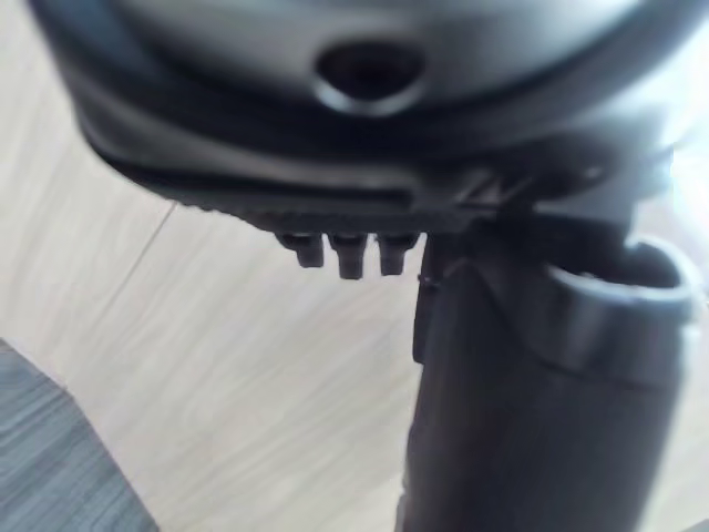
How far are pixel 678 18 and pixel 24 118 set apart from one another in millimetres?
631

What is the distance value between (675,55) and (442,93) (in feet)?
0.215

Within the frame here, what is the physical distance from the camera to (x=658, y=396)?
3.80 inches

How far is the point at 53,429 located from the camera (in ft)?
1.812

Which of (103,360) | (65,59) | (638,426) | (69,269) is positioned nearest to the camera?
(65,59)

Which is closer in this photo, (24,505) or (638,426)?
(638,426)

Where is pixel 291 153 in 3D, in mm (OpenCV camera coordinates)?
(-11, -19, 46)

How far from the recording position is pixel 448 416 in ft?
0.215

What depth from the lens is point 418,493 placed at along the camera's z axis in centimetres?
7.1

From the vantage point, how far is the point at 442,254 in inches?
2.78

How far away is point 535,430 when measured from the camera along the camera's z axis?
6.1 cm

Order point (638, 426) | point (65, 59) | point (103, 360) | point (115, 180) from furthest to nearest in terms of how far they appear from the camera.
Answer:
point (103, 360) → point (115, 180) → point (638, 426) → point (65, 59)

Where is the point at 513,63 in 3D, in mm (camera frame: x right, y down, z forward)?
(19, -29, 43)

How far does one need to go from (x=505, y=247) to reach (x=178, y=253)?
0.495 m

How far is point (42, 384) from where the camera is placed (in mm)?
581

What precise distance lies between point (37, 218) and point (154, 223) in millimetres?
189

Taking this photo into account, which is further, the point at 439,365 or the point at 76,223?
the point at 76,223

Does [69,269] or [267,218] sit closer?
[267,218]

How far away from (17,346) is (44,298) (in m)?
0.144

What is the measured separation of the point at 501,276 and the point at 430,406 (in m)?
0.030

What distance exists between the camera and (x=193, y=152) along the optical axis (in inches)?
1.90

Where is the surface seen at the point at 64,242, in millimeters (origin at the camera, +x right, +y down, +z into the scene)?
(-438, -65, 474)

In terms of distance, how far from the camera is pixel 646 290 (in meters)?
0.082
